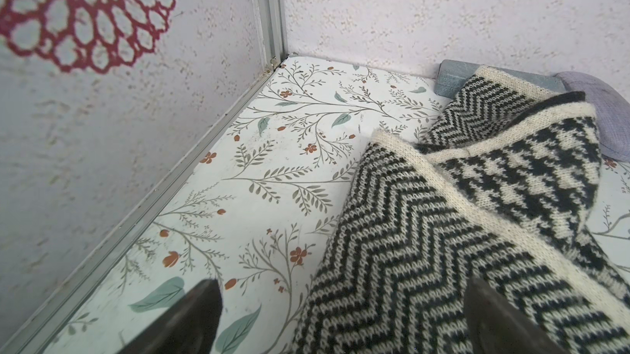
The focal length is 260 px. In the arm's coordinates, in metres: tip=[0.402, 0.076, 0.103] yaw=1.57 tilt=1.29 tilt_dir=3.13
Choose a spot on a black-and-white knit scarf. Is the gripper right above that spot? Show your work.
Black-and-white knit scarf: pixel (417, 256)
Going straight down, the gripper lands at: (346, 343)
Error right in the image ≈ 0.047 m
Error up in the image ≈ 0.045 m
Image right, in the arm's axes = (cos(yaw), sin(yaw)) = (cos(1.57), sin(1.57)) = (0.001, 1.000)
Image up, in the arm's axes = (-sin(yaw), cos(yaw)) = (-1.000, 0.001)
Move = error right × image right + error up × image up = 0.047 × (0.001, 1.000) + 0.045 × (-1.000, 0.001) = (-0.045, 0.047) m
Target = tip + move = (0.402, 0.076) + (-0.045, 0.047) = (0.357, 0.123) m
Length of the move = √((-0.045)² + 0.047²) = 0.065 m
Lined up (within 0.02 m)? 0.065 ≥ 0.02, so no
